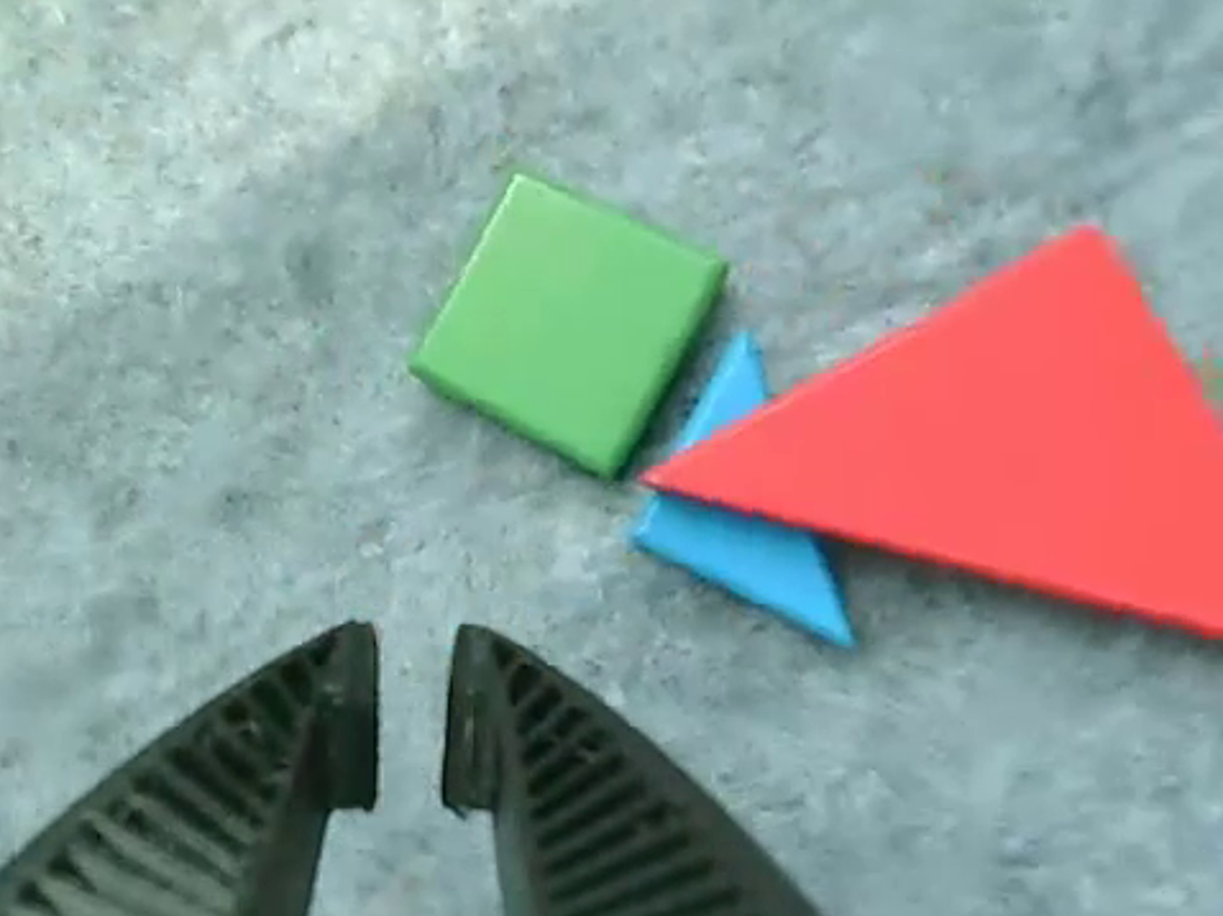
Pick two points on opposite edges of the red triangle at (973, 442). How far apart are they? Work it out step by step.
Real size: about 4.2 cm
Endpoints: (942, 561), (1022, 260)
Apparent size = sqrt((1022 - 942)^2 + (561 - 260)^2) = 311 px
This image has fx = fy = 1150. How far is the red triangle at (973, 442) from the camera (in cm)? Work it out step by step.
Distance from the camera = focal length * real size / apparent size = 1150 * 4.2 / 311 = 15.5 cm
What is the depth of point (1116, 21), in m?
0.159
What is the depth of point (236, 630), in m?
0.189
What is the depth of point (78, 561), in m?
0.197
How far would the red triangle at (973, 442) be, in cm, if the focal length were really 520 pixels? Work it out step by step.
Distance from the camera = focal length * real size / apparent size = 520 * 4.2 / 311 = 7.0 cm
